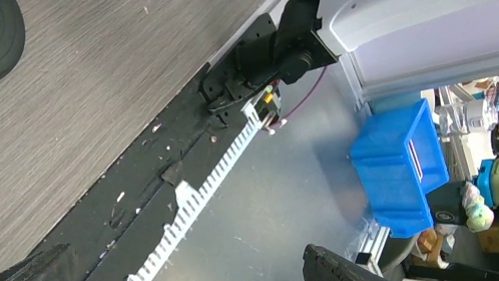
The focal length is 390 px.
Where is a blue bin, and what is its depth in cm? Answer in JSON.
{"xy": [402, 163], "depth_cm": 71.2}
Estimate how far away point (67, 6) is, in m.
0.392
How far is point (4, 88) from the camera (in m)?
0.351
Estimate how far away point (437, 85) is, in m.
0.730
